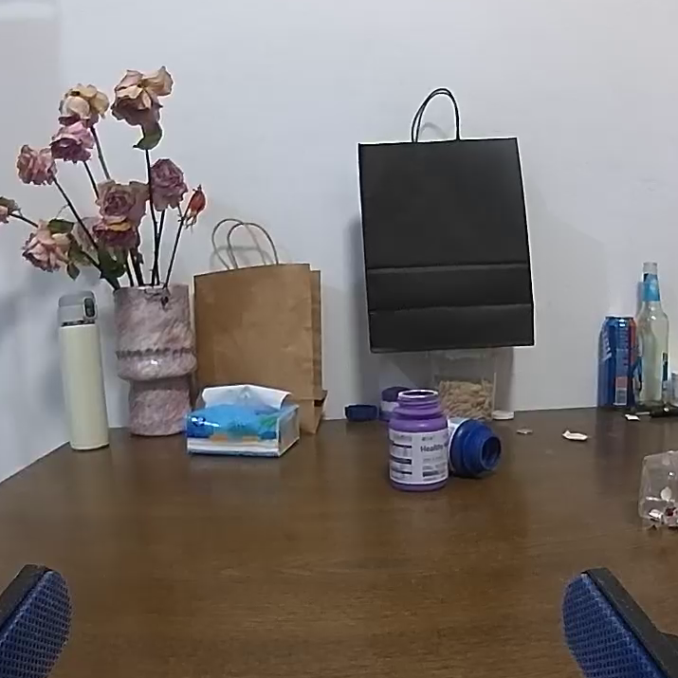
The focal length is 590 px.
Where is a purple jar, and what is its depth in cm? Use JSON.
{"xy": [415, 432], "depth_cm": 58.9}
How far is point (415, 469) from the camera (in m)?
0.592
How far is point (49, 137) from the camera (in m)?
0.928
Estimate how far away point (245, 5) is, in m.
0.879
